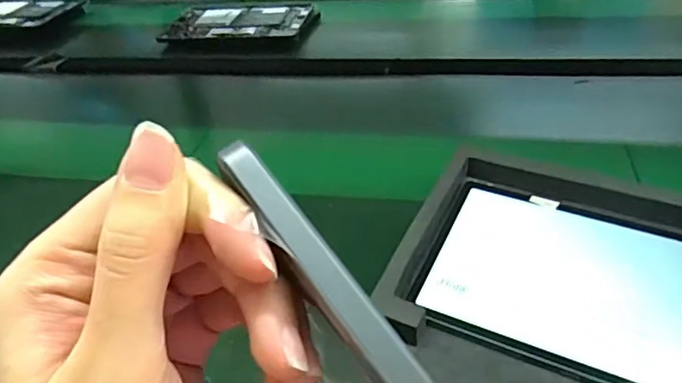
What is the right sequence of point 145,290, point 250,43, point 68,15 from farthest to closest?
point 68,15 > point 250,43 > point 145,290

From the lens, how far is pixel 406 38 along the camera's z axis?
131.0 centimetres

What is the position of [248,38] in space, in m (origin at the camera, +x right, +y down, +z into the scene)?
(-0.163, -0.269, 0.990)

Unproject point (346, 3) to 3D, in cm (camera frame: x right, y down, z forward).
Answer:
(1.2, -43.1, 130.1)

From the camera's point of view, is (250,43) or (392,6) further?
(392,6)

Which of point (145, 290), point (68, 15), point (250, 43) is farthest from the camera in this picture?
point (68, 15)

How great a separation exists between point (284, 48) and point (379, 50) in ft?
1.325

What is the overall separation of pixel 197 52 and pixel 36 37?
18.11 inches

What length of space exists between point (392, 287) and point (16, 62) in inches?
32.79

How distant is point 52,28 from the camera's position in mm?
1220

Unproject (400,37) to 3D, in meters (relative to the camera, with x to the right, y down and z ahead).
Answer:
(0.136, -0.355, 1.313)

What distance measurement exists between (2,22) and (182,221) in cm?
126.3

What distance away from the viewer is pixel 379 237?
2.051 ft

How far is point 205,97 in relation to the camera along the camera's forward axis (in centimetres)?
139.8

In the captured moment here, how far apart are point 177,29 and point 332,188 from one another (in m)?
0.523

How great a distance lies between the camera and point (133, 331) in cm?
12.2

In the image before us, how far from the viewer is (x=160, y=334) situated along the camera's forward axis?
5.08 inches

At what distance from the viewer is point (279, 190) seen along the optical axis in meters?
0.130

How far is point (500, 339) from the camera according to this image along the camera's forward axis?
43.8 centimetres

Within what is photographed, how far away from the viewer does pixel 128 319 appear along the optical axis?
122 mm

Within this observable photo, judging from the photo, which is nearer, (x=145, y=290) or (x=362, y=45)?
(x=145, y=290)

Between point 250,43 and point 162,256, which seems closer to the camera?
point 162,256

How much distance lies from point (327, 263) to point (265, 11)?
3.412ft
